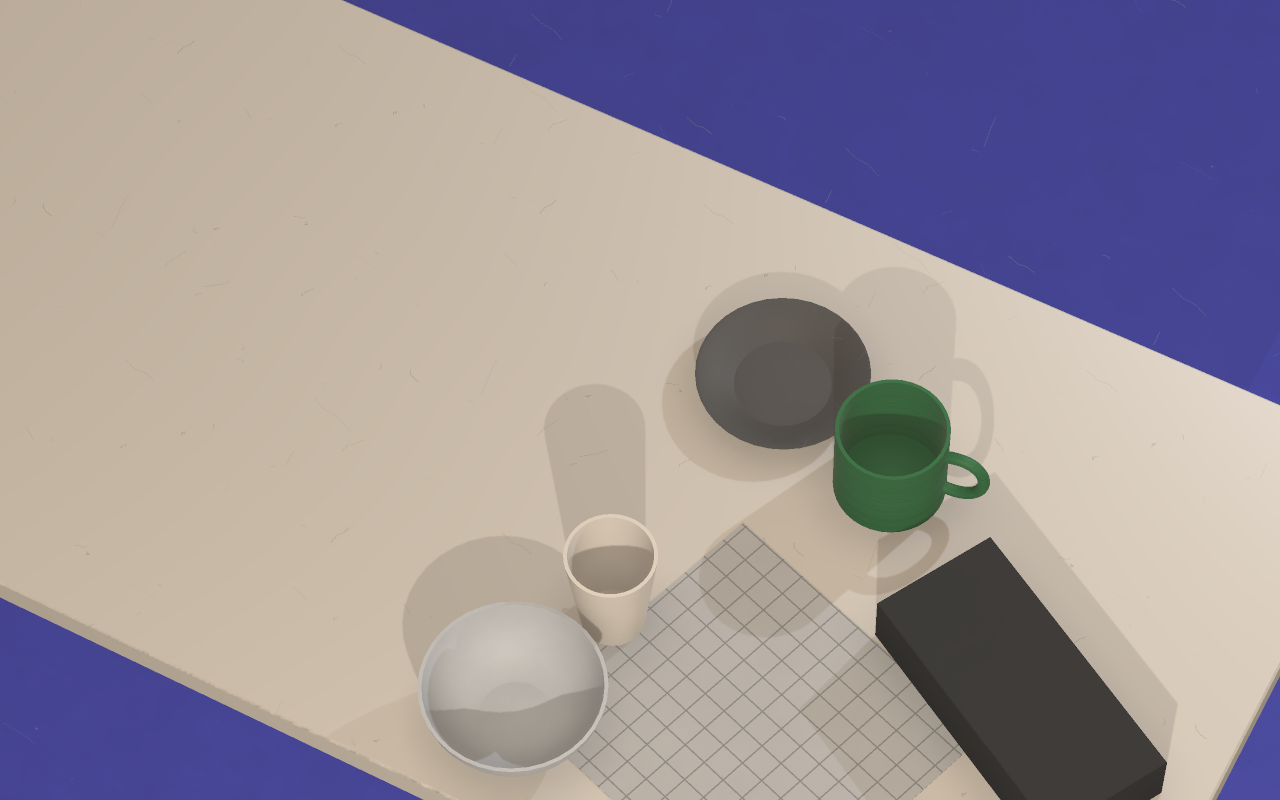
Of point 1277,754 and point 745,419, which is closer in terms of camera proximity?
point 745,419

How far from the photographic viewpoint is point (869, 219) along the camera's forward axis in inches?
193.03

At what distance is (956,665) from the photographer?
366.2 cm

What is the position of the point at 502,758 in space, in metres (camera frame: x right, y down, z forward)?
(-0.107, 0.279, 3.681)

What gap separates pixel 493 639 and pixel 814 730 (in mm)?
262

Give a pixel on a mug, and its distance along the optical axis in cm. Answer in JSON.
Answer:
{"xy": [896, 457], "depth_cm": 381.5}

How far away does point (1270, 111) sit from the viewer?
4964 millimetres

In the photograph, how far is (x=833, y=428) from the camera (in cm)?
381.2

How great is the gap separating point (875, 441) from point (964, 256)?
108.1 centimetres

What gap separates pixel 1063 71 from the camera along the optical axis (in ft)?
16.381

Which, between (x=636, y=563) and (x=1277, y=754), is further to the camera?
(x=1277, y=754)

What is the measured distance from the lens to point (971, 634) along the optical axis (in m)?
3.676

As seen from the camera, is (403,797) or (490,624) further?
(403,797)

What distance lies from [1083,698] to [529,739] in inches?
17.01

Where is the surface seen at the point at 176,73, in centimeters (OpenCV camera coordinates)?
(-39.4, -27.8, 401.9)

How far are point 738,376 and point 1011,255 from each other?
1.075m

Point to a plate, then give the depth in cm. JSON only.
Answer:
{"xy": [780, 372], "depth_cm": 385.6}

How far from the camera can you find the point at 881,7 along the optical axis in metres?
5.038

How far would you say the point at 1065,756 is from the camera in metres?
3.621
